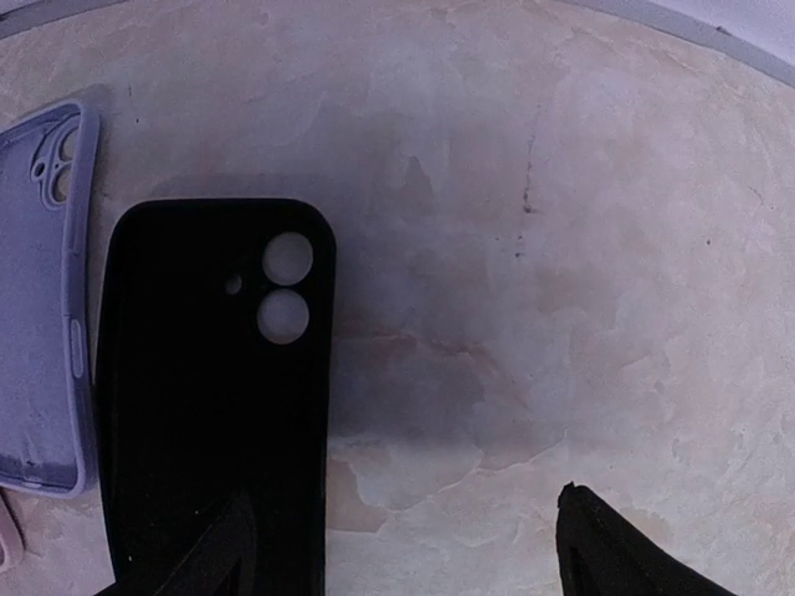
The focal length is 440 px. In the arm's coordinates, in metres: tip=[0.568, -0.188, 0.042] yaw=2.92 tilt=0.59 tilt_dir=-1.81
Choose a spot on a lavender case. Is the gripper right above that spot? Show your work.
Lavender case: pixel (47, 152)
Going straight down, the gripper lands at: (402, 482)
Offset right in the picture ≈ -0.144 m
Offset up in the picture ≈ 0.119 m
Picture right, in the arm's axes = (cos(yaw), sin(yaw)) = (cos(2.92), sin(2.92)) = (-0.976, 0.220)
Picture up, in the arm's axes = (-sin(yaw), cos(yaw)) = (-0.220, -0.976)
Move = offset right · picture right + offset up · picture up = -0.144 · (-0.976, 0.220) + 0.119 · (-0.220, -0.976) = (0.114, -0.148) m
Goal = tip + move = (0.568, -0.188) + (0.114, -0.148) = (0.682, -0.336) m
Distance to move = √(0.114² + (-0.148)²) = 0.187 m
Lined up (within 0.02 m)? 0.187 ≥ 0.02, so no
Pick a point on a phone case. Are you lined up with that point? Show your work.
Phone case: pixel (214, 410)
Going straight down, the gripper lands at: (402, 482)
Offset right in the picture ≈ -0.056 m
Offset up in the picture ≈ 0.021 m
Picture right, in the arm's axes = (cos(yaw), sin(yaw)) = (cos(2.92), sin(2.92)) = (-0.976, 0.220)
Picture up, in the arm's axes = (-sin(yaw), cos(yaw)) = (-0.220, -0.976)
Move = offset right · picture right + offset up · picture up = -0.056 · (-0.976, 0.220) + 0.021 · (-0.220, -0.976) = (0.050, -0.033) m
Goal = tip + move = (0.568, -0.188) + (0.050, -0.033) = (0.618, -0.221) m
Distance to move = √(0.050² + (-0.033)²) = 0.060 m
Lined up (within 0.02 m)? 0.060 ≥ 0.02, so no
